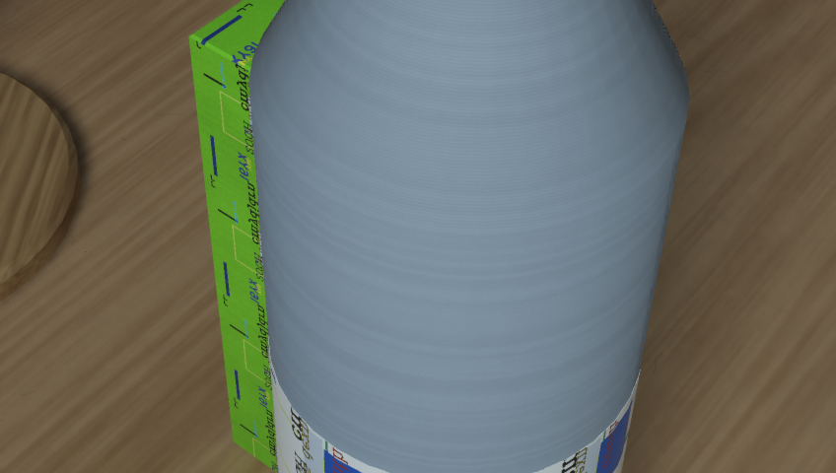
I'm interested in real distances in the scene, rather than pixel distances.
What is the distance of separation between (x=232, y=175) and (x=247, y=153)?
1.5 centimetres

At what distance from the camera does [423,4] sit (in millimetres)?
274

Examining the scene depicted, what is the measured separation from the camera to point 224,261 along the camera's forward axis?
0.47 m

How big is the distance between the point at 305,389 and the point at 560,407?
5.6cm

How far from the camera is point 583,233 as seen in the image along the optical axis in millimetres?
293

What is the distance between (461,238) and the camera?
286 millimetres

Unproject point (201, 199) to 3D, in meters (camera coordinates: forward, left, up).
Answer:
(0.621, 0.085, 0.015)

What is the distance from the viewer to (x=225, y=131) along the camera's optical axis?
16.82 inches

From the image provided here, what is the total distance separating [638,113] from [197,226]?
34.3 cm

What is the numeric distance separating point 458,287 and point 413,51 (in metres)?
0.05

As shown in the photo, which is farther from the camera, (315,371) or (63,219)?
(63,219)

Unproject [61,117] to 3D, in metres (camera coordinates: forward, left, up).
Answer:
(0.637, 0.144, 0.048)

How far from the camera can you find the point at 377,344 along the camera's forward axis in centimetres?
31.3

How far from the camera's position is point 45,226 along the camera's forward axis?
59.0 centimetres

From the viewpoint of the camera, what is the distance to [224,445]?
0.54 m

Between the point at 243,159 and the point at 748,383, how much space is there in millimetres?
224

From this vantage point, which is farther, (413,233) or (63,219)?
(63,219)

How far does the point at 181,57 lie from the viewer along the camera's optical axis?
0.68 m

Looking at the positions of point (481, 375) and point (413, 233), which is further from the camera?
point (481, 375)

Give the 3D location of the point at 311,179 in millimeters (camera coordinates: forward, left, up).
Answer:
(293, 20, 11)

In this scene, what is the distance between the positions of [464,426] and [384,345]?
0.03 meters

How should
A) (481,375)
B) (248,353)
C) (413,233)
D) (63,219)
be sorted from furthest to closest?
(63,219) > (248,353) > (481,375) > (413,233)

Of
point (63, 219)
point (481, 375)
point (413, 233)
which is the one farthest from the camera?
point (63, 219)
